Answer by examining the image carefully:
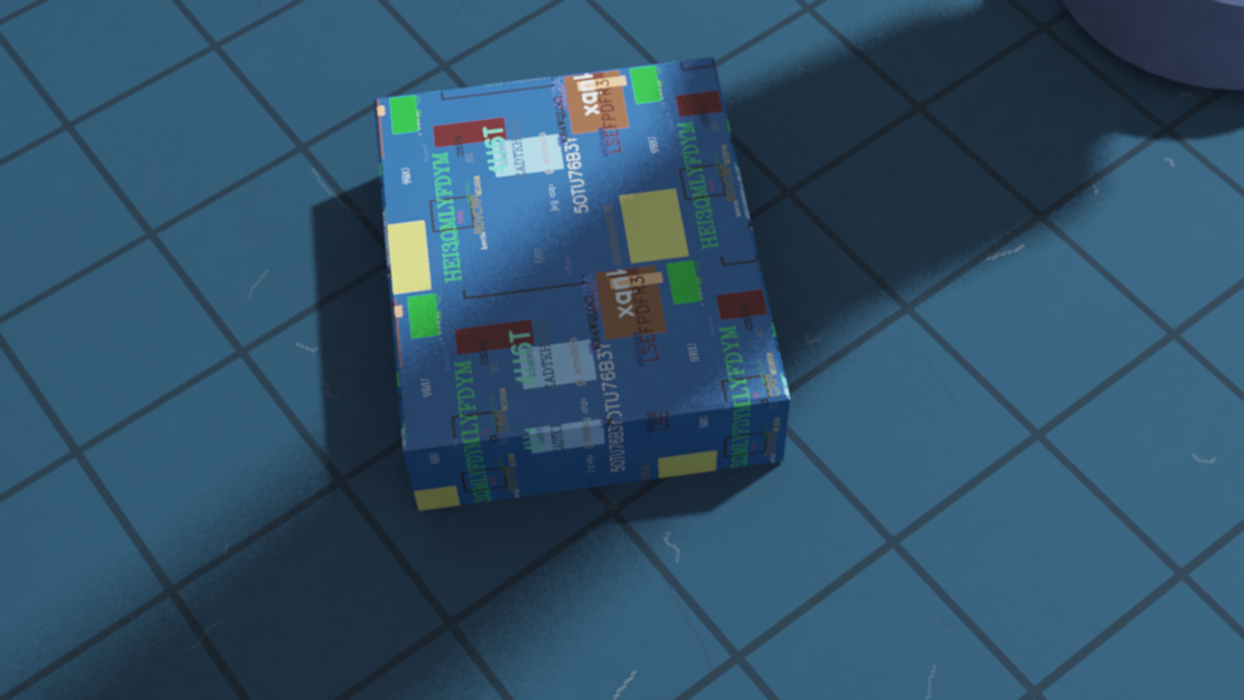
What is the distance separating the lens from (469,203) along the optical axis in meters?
0.368

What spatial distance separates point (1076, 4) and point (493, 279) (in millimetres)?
161

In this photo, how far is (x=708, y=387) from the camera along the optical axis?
0.343 m

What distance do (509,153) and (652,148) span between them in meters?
0.030

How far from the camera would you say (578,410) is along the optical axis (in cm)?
34.1

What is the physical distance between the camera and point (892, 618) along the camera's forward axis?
0.345m

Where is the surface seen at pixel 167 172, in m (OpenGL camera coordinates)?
(-0.104, 0.041, -0.408)

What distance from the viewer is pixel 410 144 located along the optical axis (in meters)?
0.377

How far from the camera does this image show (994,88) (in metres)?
0.415

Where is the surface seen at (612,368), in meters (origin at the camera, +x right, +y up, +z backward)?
(-0.002, -0.004, -0.346)

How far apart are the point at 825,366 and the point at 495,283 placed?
0.073 metres

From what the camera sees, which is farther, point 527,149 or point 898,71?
point 898,71

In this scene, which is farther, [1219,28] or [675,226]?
[1219,28]

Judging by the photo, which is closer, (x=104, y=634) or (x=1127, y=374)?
(x=104, y=634)

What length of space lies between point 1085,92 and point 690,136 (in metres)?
0.102

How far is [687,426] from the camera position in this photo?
34.5 centimetres

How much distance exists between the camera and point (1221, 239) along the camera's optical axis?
39.1cm

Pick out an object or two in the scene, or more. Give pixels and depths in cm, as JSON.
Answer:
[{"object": "box", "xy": [574, 285], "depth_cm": 35.6}]
